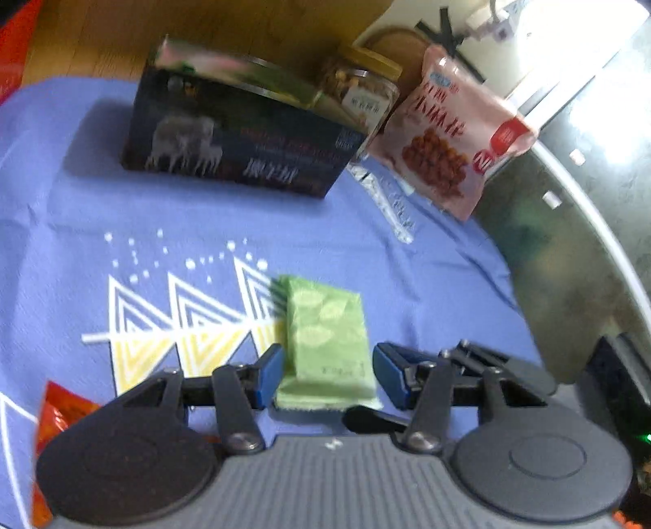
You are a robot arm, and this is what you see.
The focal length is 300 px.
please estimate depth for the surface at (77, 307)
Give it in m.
0.109 m.
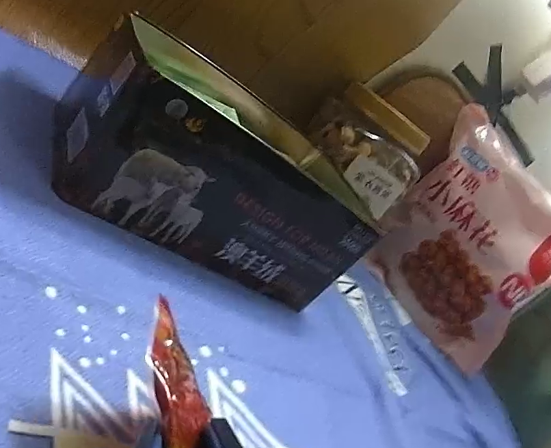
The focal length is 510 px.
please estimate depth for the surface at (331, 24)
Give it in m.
0.436 m.
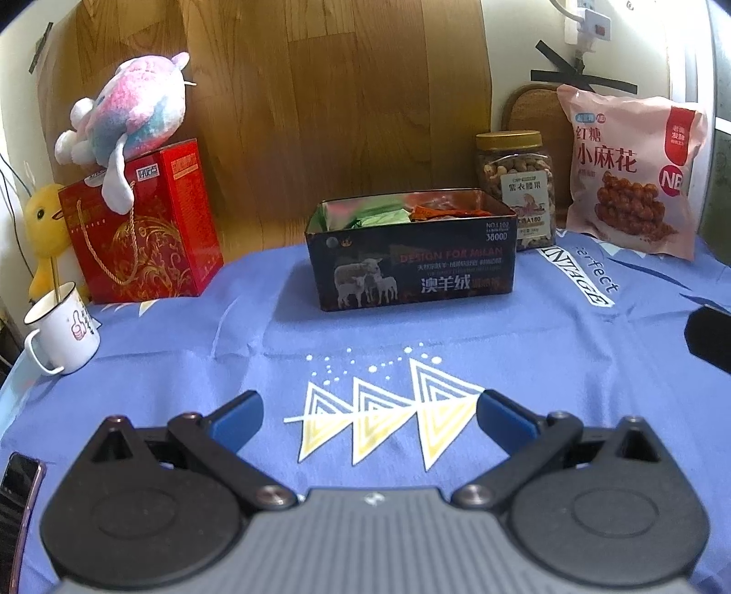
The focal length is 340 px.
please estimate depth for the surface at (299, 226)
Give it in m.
0.491 m.
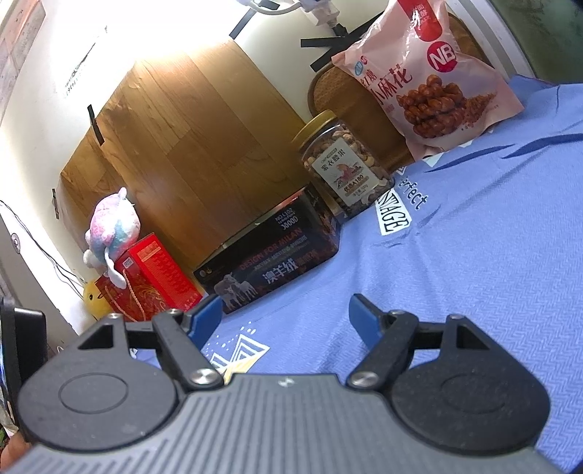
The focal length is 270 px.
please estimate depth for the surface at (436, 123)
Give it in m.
0.309 m.
